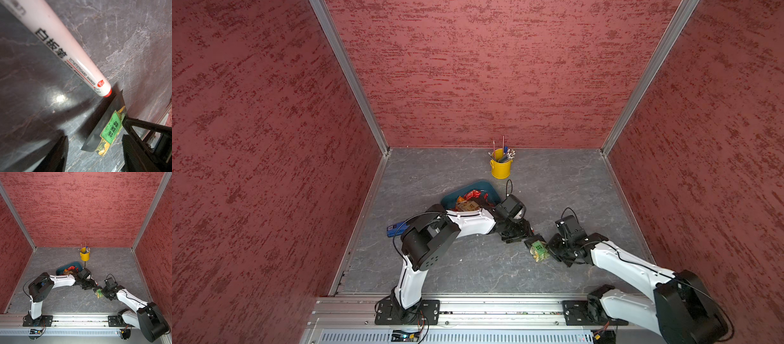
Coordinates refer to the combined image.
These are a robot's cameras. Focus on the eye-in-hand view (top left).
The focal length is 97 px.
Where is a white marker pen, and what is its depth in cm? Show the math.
Location: (66, 49)
Edges: (51, 50), (69, 31)
Size in the image = √((69 − 51)² + (50 − 31)²) = 26 px
Actual size ≈ 1.5 cm
Distance = focal length × actual size / size in the image = 97 × 1.5 / 26 = 5.6 cm
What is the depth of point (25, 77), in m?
0.062
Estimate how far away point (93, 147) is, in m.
0.127
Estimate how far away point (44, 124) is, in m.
0.080
